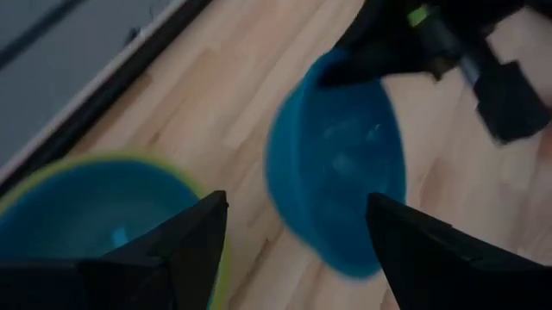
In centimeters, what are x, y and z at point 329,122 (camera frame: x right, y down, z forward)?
(4.3, -2.9, 23.2)

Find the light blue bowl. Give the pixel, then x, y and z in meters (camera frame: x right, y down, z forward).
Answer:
(82, 219), at (-0.186, 0.058, 0.263)

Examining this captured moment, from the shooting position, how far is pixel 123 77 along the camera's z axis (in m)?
0.337

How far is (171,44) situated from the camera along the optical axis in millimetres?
375

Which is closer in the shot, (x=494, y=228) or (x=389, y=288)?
(x=389, y=288)

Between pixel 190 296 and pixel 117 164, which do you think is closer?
pixel 190 296

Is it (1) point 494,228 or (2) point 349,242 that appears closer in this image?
(2) point 349,242

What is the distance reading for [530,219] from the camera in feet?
1.220

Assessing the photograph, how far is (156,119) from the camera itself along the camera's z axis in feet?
1.115

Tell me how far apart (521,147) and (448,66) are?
1.177 ft

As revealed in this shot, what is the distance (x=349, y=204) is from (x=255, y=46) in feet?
0.889

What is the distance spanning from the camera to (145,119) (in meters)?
0.338

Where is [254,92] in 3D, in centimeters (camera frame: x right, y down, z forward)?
(-3.1, -8.7, 37.1)

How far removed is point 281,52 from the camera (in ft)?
1.301

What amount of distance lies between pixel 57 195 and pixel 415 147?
405mm

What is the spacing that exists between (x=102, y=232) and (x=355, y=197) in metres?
0.246

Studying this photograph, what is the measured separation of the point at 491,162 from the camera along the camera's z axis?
390 millimetres

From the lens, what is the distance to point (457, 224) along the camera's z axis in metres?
0.354
